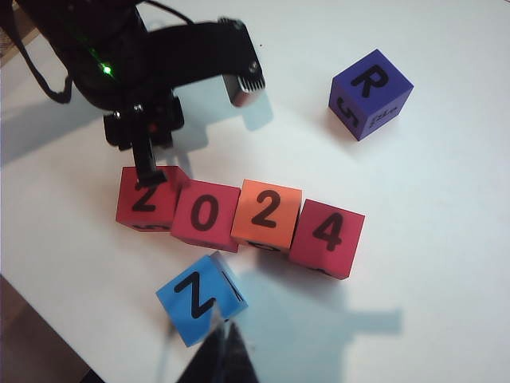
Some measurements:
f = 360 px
Not the length, the width: how wide is the purple block @ (371, 92)?
[A] 0.069 meters
[B] 0.035 meters
Answer: A
Who's closer to the camera, the blue block @ (199, 298) or the white table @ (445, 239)?
[A] the white table
[B] the blue block
Answer: B
Checking: how far is the purple block @ (371, 92) from my camera right now?
[A] 0.645 meters
[B] 0.321 meters
Answer: B
